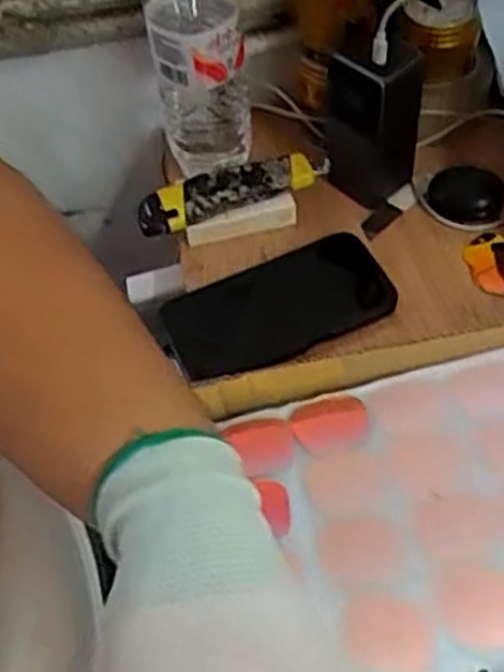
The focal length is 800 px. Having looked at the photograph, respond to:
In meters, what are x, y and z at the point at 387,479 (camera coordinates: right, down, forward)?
(0.083, 0.088, 0.499)

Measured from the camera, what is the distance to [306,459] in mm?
513

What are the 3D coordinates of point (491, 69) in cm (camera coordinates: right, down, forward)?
(20.8, -23.1, 68.4)

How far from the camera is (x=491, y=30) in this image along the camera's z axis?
670mm

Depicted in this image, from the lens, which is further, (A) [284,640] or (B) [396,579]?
(B) [396,579]

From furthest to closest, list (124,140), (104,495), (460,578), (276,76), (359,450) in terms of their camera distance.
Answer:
(124,140)
(276,76)
(359,450)
(460,578)
(104,495)

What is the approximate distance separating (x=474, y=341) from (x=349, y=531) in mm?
145

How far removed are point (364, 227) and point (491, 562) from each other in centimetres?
28.5

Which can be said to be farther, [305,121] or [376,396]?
[305,121]

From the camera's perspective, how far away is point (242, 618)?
235 millimetres

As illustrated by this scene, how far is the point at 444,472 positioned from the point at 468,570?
0.193 ft

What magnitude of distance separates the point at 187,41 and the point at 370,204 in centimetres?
20.4

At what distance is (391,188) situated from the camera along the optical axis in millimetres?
653

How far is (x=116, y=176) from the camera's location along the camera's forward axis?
0.797 metres

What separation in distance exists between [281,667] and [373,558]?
0.849 feet

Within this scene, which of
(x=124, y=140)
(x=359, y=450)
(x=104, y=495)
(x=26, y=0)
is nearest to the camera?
(x=104, y=495)

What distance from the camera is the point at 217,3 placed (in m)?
0.581

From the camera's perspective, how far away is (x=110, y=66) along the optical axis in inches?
27.04

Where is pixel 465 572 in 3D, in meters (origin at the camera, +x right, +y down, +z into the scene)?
(0.123, 0.136, 0.468)

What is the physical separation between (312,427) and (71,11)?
1.205 feet

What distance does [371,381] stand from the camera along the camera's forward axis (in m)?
0.531

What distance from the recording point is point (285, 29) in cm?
66.1
